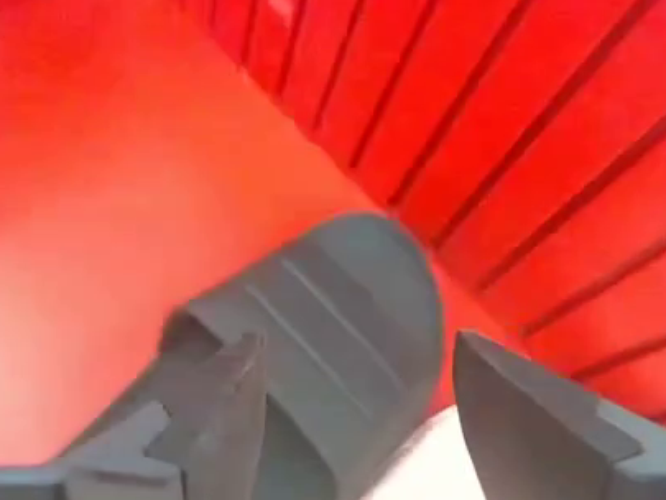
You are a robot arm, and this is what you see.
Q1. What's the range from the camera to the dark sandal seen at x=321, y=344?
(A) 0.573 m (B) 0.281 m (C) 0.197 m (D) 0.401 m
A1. C

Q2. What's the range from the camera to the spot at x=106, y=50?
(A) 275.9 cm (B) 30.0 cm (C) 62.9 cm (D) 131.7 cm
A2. B

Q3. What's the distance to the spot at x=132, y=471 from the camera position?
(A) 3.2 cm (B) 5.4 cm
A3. B

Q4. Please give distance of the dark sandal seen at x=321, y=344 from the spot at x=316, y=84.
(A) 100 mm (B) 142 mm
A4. B

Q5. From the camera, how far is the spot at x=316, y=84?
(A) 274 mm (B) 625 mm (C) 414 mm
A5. A

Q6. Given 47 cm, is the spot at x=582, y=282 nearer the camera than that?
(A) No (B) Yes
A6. B

